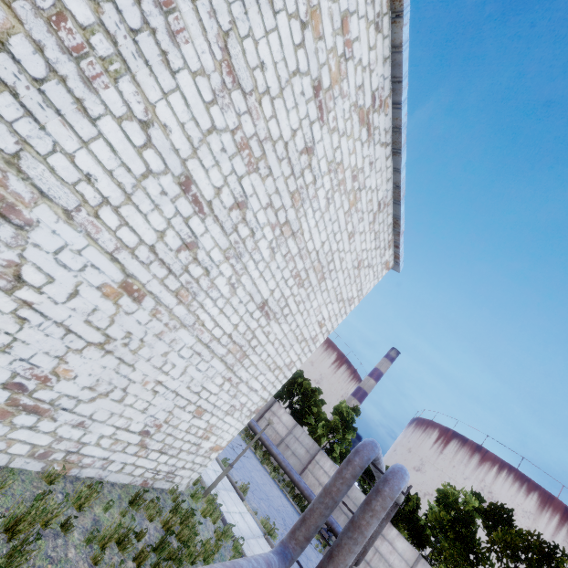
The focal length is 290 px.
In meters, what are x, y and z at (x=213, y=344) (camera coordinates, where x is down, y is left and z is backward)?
(1.47, 1.71, -7.05)

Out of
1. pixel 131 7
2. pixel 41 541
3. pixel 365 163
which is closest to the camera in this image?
pixel 131 7

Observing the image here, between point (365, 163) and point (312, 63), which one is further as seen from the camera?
point (365, 163)

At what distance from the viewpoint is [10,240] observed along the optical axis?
368cm

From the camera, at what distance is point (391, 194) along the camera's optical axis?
9467 millimetres

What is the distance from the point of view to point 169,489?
27.7ft

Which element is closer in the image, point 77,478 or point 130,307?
point 130,307

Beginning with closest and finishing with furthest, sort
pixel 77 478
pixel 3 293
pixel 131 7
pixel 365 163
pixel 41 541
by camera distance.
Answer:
pixel 131 7 < pixel 3 293 < pixel 41 541 < pixel 77 478 < pixel 365 163

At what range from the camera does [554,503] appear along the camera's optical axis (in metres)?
61.0

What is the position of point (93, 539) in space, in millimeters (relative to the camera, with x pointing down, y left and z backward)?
(4504, 3358, -5154)

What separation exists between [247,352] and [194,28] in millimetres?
6803

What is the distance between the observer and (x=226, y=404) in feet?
28.1

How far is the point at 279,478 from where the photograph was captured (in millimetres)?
22544

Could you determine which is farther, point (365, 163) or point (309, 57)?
point (365, 163)

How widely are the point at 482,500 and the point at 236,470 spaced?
921 inches

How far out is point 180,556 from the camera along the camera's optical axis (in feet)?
21.4

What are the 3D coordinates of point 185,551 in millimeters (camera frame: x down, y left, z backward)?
(6267, 2301, -6874)

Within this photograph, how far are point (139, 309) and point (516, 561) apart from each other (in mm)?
26884

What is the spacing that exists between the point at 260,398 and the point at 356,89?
907 cm

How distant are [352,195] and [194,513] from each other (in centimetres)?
1007

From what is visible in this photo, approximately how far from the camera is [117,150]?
158 inches

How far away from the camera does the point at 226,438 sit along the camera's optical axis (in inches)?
373

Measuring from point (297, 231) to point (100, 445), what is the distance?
6.38 meters
